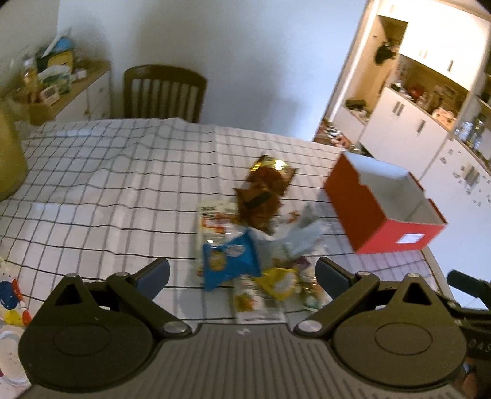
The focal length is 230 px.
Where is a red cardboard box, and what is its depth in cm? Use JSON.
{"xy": [380, 186], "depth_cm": 57.9}
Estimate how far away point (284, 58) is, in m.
1.053
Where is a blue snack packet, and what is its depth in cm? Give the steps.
Pixel: (232, 259)
Edge pixels: (203, 267), (255, 252)
Size in pixels = √((255 - 203)² + (267 - 252)²) = 54 px
Real size ≈ 7.2 cm
Depth = focal length · real size / size in pixels = 230 · 7.2 / 54 = 30.7 cm
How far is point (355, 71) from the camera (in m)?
2.420
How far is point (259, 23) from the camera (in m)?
0.888
